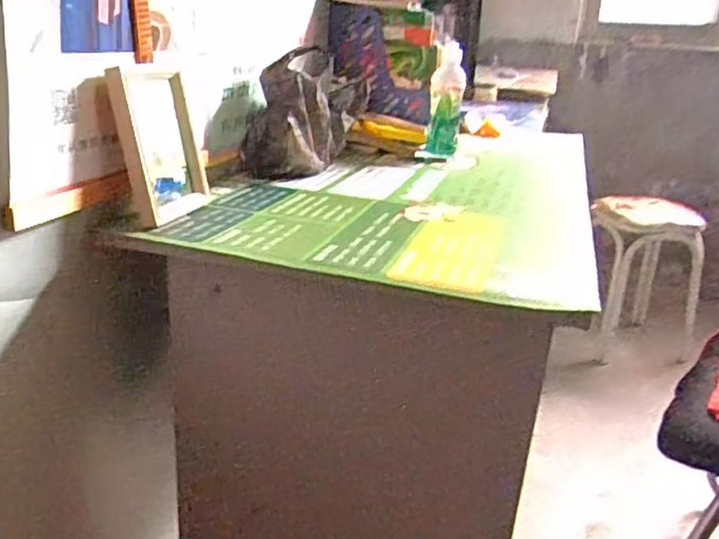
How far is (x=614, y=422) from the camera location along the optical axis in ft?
5.45

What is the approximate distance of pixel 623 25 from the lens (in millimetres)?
2041

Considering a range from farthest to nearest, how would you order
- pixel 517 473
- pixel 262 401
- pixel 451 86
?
pixel 451 86 > pixel 262 401 > pixel 517 473

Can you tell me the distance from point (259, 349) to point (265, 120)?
1.329 feet

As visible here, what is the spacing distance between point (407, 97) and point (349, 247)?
75.4 centimetres

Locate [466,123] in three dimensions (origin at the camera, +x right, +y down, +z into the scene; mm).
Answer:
(261, -358, 1593)

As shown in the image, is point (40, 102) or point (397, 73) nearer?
point (40, 102)

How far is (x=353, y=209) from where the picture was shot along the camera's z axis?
0.93 metres

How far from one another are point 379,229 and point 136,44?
0.38 metres

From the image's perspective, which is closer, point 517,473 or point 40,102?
point 40,102

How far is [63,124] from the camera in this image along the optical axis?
0.70 metres

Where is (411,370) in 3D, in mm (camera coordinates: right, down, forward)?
(65, 128, 820)

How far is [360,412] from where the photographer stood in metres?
0.88

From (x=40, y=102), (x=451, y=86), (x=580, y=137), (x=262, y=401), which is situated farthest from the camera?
(x=580, y=137)

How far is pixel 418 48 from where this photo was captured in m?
1.34

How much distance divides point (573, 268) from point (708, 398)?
492 mm

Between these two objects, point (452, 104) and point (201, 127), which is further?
point (452, 104)

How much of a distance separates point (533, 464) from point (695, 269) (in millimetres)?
736

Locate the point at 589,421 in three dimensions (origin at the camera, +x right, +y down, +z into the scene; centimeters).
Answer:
(57.6, 38.0, 165.0)

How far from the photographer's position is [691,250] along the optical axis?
1806mm

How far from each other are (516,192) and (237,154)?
0.47 m

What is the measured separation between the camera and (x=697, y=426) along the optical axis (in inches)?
40.24

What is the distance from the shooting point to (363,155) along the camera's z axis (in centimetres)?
123.8
